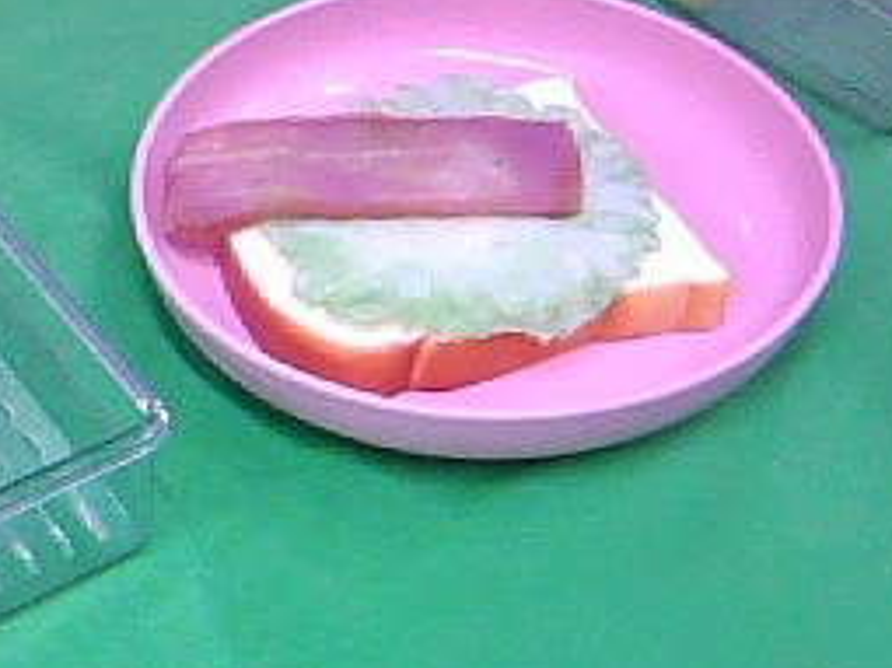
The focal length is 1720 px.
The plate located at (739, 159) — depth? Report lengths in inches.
Roughly 21.5 inches.
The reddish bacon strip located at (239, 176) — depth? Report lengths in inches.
Roughly 20.8 inches.
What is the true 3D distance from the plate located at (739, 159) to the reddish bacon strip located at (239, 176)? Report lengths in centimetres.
Roughly 15.9 centimetres.
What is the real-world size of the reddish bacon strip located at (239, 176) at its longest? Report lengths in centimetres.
Roughly 12.5 centimetres.
